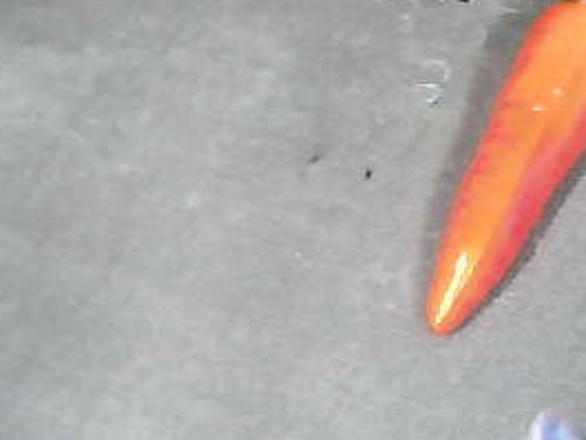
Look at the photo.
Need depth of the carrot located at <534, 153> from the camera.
approx. 376 mm

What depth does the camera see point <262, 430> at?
approx. 369 mm

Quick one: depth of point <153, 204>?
approx. 425 mm

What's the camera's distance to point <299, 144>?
approx. 429 mm

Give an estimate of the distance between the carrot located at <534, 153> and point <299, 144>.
approx. 100 mm

